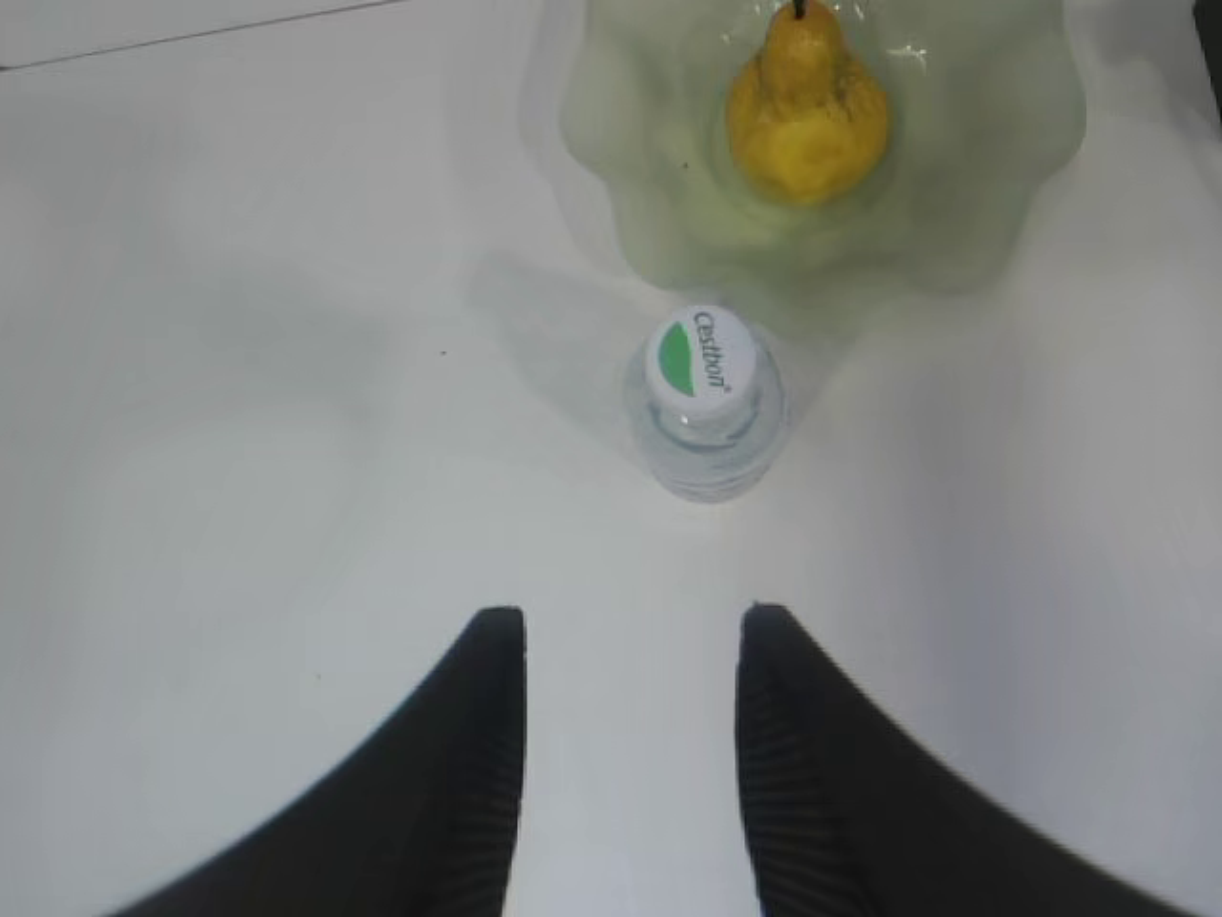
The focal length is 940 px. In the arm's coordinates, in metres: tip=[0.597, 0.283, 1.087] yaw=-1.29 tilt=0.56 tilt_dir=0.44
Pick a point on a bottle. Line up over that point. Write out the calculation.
Bottle: at (701, 390)
Spot straight below the gripper: (686, 619)
Gap right in the image ≈ 0.009 m
Gap up in the image ≈ 0.067 m
Image right, in the arm's axes = (cos(yaw), sin(yaw)) = (cos(-1.29), sin(-1.29)) = (0.277, -0.961)
Image up, in the arm's axes = (-sin(yaw), cos(yaw)) = (0.961, 0.277)
Move = gap right * image right + gap up * image up = 0.009 * (0.277, -0.961) + 0.067 * (0.961, 0.277) = (0.067, 0.010) m
Goal = tip + move = (0.597, 0.283) + (0.067, 0.010) = (0.664, 0.293) m
Distance to move = sqrt(0.067^2 + 0.010^2) = 0.068 m
Already lined up (within 0.02 m)? 0.068 >= 0.02, so no
